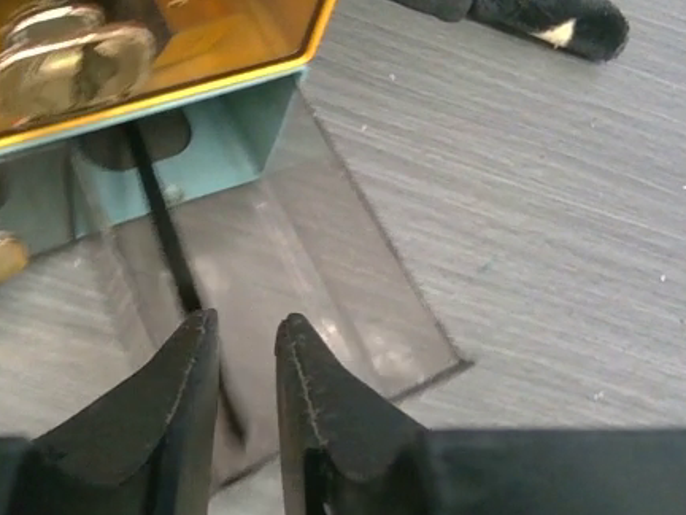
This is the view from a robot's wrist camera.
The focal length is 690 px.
Query: Distance of the spot at [680, 46] from the lens (inches)?
Result: 15.9 in
Query: Depth comparison between the spot at [296, 189] and the spot at [540, 92]: which is farther?
Result: the spot at [540, 92]
Query: Which of the spot at [386, 89] and the spot at [275, 3] is the camera farther from?
Result: the spot at [386, 89]
Query: Which would the camera see as farther away: the spot at [485, 321] or the spot at [516, 97]?
Result: the spot at [516, 97]
Query: The spot at [540, 92] to the spot at [485, 321], how far (inches)?
Result: 5.3 in
Query: need distance the spot at [275, 3] to the spot at [680, 46]
Give it in inches.
Result: 11.7 in
